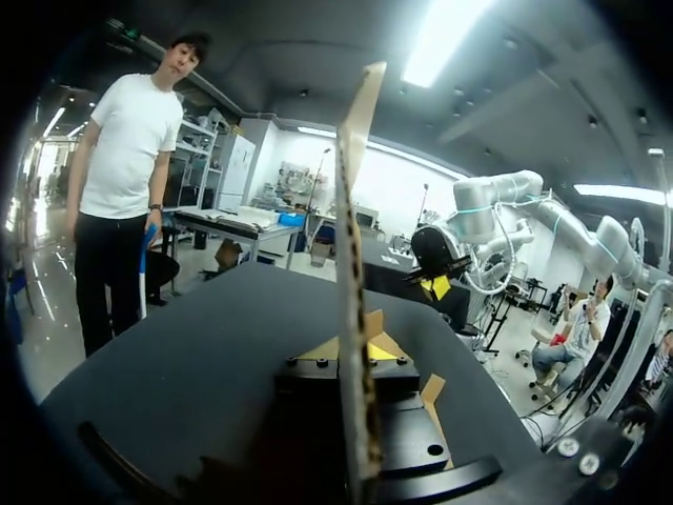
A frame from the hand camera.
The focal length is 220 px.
Let me check the distance from the point at x=310, y=217 to the point at x=206, y=146. Report lengths in centimetres. Roughly is fine. Just the number.
252
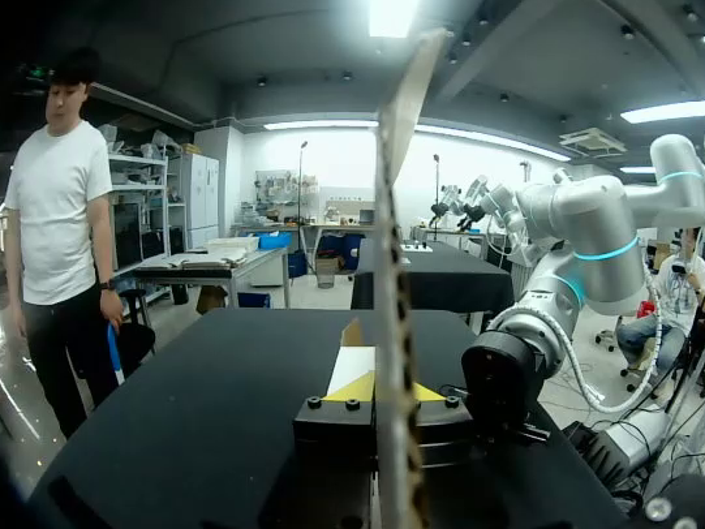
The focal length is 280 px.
Let me check the distance from the point at x=192, y=154 to the point at x=375, y=89. Report lengths in centimetres. Roughly is fine. Just the number.
300
